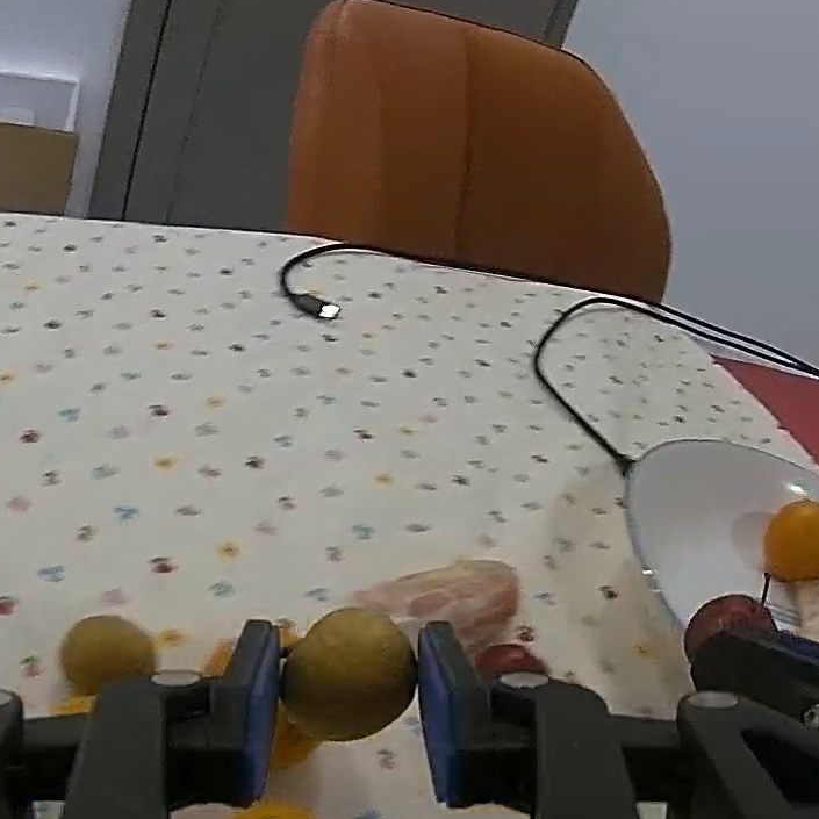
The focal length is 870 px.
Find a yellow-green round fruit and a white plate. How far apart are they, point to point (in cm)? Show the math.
Yellow-green round fruit: pixel (346, 687), depth ~ 13.9 cm
White plate: pixel (701, 497), depth ~ 38.4 cm
Gap across the image ~ 16.5 cm
Depth gap = 38.4 - 13.9 = 24.5 cm
Straight-line distance = sqrt(gap across the image**2 + depth gap**2) = sqrt(16.5**2 + 24.5**2) = 29.5 cm
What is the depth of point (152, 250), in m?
0.487
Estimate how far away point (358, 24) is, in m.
0.615
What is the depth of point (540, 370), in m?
0.500
